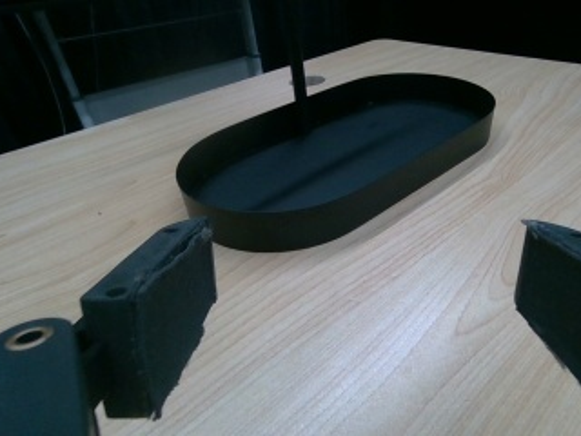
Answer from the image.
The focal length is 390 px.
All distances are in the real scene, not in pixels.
line length pixel (551, 102) to pixel (496, 416): 365 millimeters
pixel (465, 89) ↔ pixel (39, 264) distance: 388 millimeters
farther from viewpoint pixel (496, 416) vs pixel (465, 89): Pixel (465, 89)
pixel (128, 75) depth from viewpoint: 1721 millimeters
